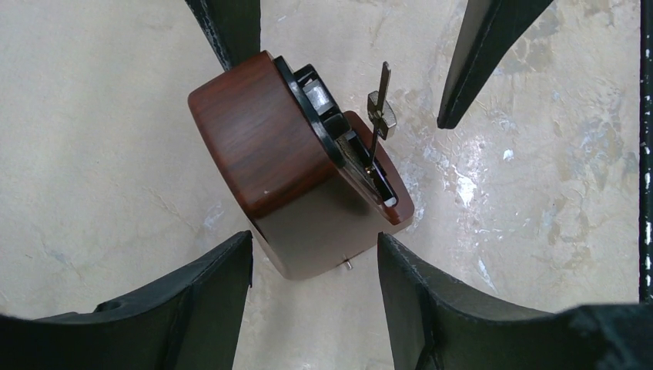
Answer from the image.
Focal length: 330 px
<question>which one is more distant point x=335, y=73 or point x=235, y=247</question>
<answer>point x=335, y=73</answer>
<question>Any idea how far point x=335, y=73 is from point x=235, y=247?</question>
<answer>21.8 centimetres</answer>
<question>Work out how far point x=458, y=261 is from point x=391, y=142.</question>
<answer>11.2 centimetres</answer>
